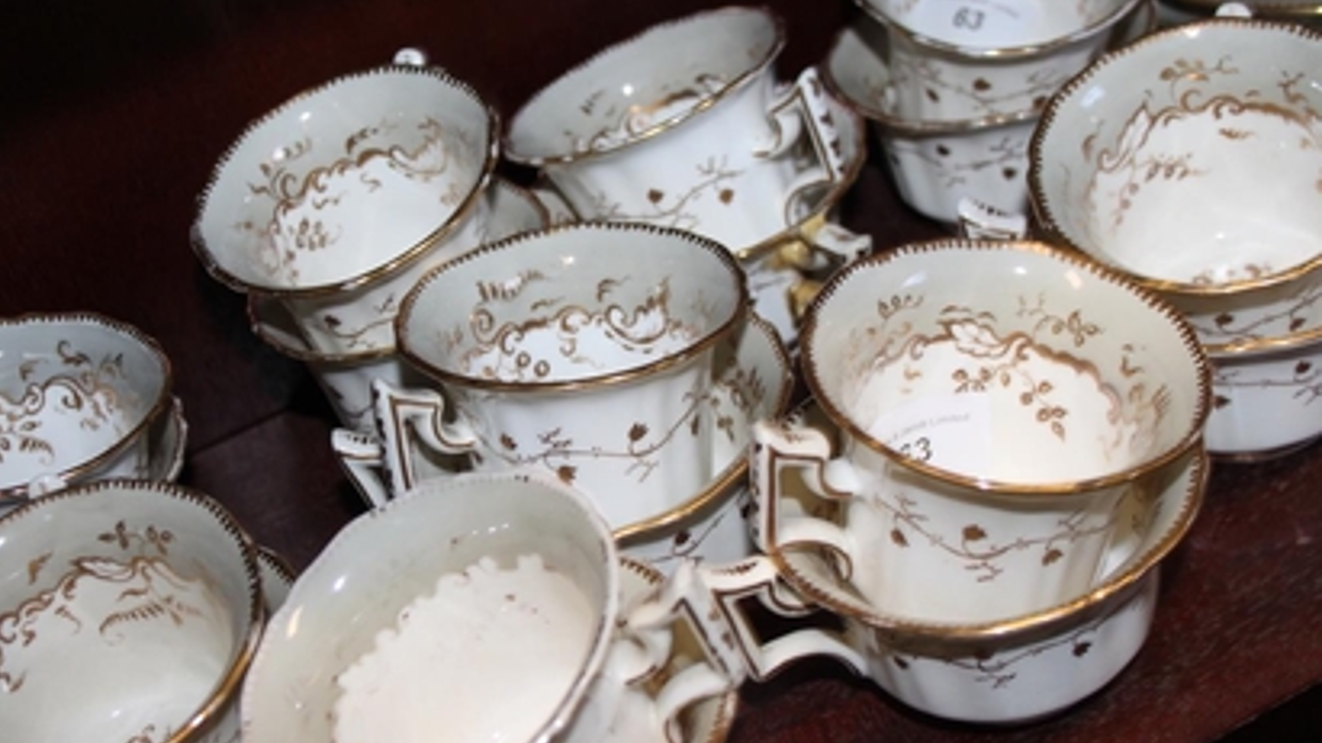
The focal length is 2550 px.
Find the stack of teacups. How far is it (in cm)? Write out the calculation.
Position in the image: (969, 480)
Endpoints: (738, 680), (1137, 287)
Span in pixels = √((1137 − 738)² + (680 − 287)²) = 560 px
Actual span ≈ 12.4 cm
Depth = focal length × actual span / span in pixels = 2550 × 12.4 / 560 = 56.5 cm
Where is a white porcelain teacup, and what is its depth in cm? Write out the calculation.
Position in the image: (468, 693)
Endpoints: (242, 718), (718, 673)
Span in pixels = √((718 − 242)² + (718 − 673)²) = 478 px
Actual span ≈ 10.2 cm
Depth = focal length × actual span / span in pixels = 2550 × 10.2 / 478 = 54.4 cm
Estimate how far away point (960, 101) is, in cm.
67.7
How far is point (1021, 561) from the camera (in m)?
0.552
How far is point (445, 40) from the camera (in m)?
0.707
